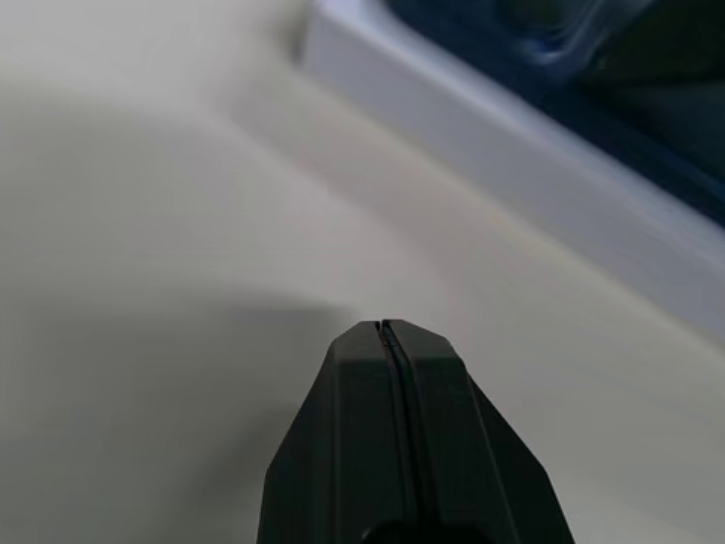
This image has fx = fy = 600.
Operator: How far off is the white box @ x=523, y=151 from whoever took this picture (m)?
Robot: It's roughly 0.121 metres from the lens.
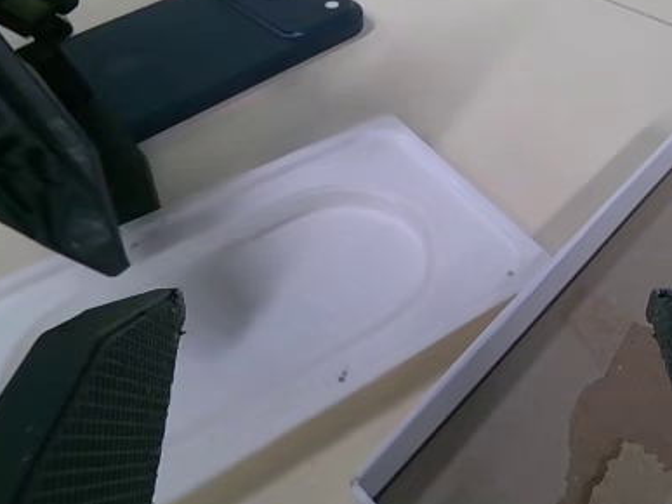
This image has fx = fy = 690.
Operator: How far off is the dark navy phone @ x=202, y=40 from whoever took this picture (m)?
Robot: It's roughly 0.291 metres from the lens.
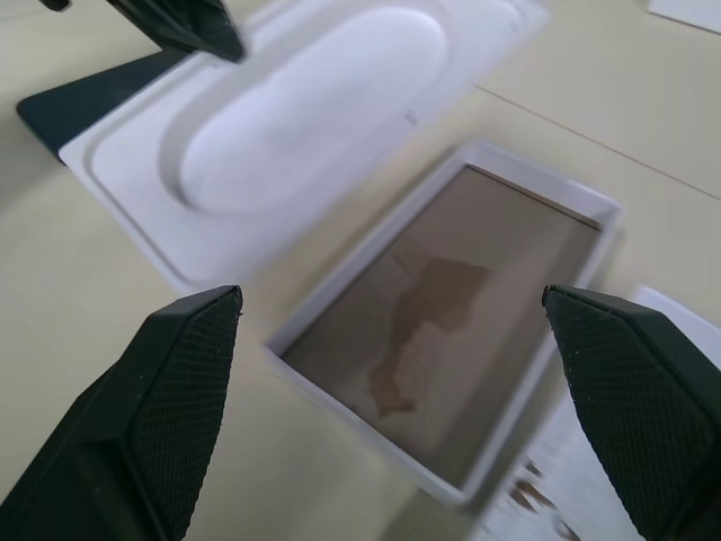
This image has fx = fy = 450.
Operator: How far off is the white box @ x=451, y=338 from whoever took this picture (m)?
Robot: It's roughly 0.184 metres from the lens.
